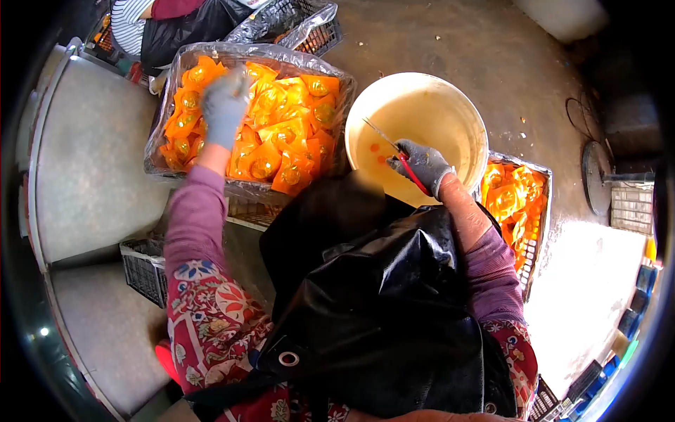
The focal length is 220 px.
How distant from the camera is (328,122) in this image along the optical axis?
0.51 m

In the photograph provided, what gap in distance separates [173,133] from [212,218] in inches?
10.47

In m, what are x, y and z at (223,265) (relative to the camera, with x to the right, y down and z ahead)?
(-0.155, 0.073, 0.257)

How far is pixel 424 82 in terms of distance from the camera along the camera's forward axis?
1.234ft

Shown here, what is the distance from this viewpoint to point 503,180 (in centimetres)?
50.7

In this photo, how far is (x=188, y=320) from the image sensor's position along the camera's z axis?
13.9 cm

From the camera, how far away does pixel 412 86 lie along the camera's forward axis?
0.38 metres

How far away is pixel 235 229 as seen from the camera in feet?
2.81

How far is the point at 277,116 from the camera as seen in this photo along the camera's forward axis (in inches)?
17.32

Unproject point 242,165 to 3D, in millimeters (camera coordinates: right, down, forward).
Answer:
(-215, -103, 447)

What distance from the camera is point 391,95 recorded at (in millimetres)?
384

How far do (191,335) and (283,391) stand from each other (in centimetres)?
8.7

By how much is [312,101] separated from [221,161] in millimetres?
309

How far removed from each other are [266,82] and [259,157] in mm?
176

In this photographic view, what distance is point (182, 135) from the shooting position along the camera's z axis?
355 millimetres

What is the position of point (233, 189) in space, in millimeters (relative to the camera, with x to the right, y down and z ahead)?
(-224, -47, 428)

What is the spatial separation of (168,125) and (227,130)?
0.767 feet
